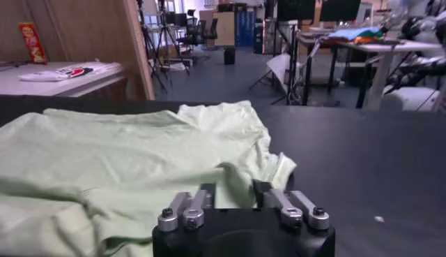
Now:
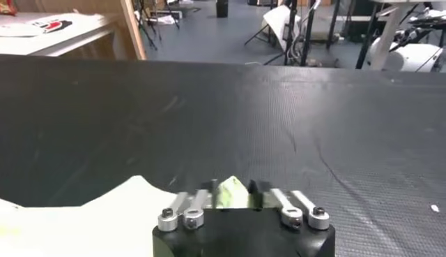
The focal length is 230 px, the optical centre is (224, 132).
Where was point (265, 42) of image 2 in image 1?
[268, 86]
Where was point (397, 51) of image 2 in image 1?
[393, 93]
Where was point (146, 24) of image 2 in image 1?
[159, 70]
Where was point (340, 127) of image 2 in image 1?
[312, 154]
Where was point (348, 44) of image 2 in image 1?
[349, 87]
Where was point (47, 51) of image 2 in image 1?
[69, 92]
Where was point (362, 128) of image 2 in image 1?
[332, 155]
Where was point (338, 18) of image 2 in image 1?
[337, 64]
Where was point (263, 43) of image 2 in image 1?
[267, 87]
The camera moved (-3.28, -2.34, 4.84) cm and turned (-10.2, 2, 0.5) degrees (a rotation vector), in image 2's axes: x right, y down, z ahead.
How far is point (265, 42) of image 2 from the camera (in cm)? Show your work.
Same point in image 1: (268, 86)
Lens distortion: small
Without the rotation = (268, 86) rotated by (10.2, -2, -0.5) degrees = (261, 41)
Parallax in x = 261 - 265 = -4 px, too small to triangulate
Estimated depth: about 324.6 cm
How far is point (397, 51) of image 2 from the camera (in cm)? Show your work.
Same point in image 1: (393, 93)
Lens distortion: small
Without the rotation = (393, 93) rotated by (10.2, -2, -0.5) degrees = (388, 49)
Parallax in x = 388 - 397 = -9 px, too small to triangulate
Estimated depth: about 213.5 cm
